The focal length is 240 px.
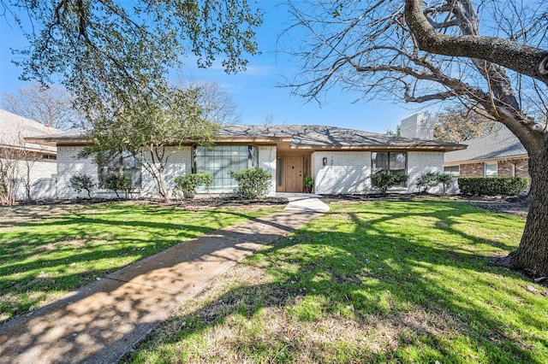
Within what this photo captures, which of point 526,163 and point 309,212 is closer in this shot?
point 309,212

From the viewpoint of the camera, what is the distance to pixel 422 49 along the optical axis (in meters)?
2.93

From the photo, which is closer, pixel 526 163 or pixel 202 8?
pixel 202 8

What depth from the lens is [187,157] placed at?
11.9m

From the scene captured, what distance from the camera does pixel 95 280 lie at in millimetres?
2955

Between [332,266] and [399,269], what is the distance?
2.99ft

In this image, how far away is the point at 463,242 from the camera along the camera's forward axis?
454 centimetres

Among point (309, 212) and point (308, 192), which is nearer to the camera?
point (309, 212)

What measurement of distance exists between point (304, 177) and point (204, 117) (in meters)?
7.54

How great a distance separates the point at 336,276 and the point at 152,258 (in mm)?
2777

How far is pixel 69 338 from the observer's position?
6.41ft

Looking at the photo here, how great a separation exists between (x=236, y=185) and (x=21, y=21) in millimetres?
8350

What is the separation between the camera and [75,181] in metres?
11.2

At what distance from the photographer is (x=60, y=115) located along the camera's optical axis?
73.7ft

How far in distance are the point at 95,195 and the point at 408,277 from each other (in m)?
13.7

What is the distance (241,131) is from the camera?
44.8 ft

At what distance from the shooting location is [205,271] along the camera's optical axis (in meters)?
3.31

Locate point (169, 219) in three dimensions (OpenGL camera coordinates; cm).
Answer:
(-289, -103, -664)

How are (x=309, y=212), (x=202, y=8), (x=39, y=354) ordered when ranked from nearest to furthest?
(x=39, y=354) → (x=202, y=8) → (x=309, y=212)

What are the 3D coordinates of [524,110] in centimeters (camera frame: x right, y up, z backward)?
(423, 121, -405)

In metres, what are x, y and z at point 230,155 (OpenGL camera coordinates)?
(-2.11, 1.27, -11.66)

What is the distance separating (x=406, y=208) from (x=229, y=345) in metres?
7.74

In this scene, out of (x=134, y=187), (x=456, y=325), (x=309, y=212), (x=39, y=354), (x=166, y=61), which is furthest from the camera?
(x=134, y=187)
